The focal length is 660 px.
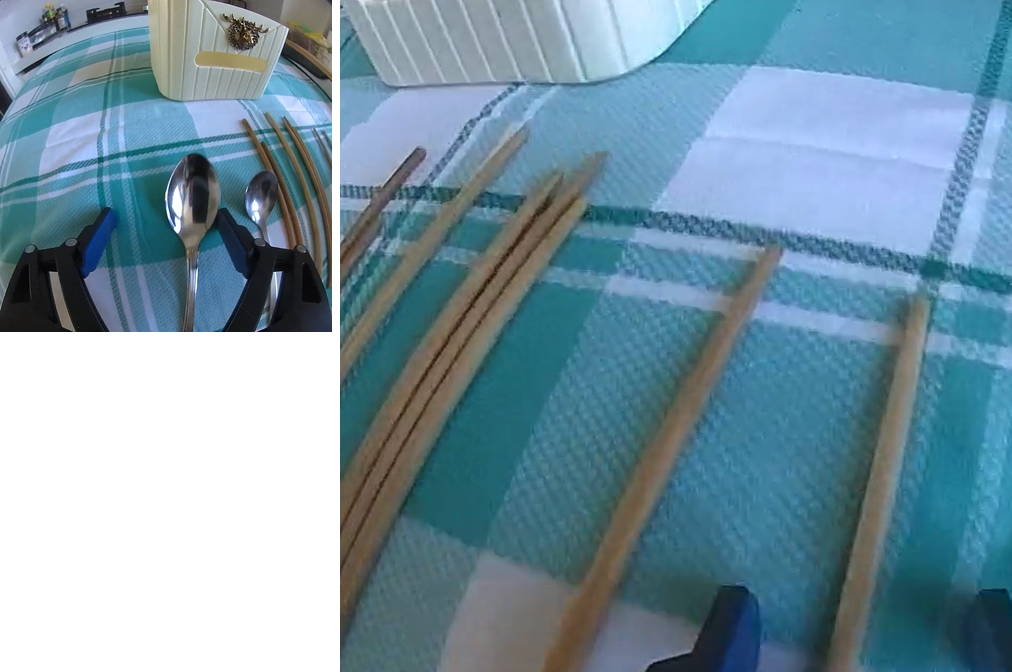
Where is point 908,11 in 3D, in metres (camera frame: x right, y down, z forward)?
(0.079, -0.127, 0.219)

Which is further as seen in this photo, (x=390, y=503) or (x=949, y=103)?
(x=949, y=103)

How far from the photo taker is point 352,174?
0.242 m

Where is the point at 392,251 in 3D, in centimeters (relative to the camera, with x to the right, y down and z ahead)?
(-9.6, -3.0, 20.5)

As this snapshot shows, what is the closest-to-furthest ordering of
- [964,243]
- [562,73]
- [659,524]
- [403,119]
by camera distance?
[659,524], [964,243], [562,73], [403,119]

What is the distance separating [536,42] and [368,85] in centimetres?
12.7

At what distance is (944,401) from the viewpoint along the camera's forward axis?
0.433 ft

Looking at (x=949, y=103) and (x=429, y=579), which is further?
(x=949, y=103)

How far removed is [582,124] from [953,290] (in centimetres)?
13.5

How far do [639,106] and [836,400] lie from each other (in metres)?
0.128

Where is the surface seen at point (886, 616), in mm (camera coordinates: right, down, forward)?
(38, 53, 111)

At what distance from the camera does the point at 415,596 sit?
0.138 metres

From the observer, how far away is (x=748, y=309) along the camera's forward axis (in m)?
0.157

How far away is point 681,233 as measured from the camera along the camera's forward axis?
176mm

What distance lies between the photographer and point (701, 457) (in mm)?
139

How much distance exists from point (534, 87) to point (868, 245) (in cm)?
15.0

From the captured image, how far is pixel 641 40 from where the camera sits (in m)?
0.220

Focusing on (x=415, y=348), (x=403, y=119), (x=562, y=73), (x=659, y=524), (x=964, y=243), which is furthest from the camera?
(x=403, y=119)

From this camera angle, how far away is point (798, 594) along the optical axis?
0.388 feet

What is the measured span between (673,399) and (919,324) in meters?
0.059

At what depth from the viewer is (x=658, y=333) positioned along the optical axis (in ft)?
0.524

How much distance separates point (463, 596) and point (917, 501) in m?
0.102

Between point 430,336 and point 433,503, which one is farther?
point 430,336
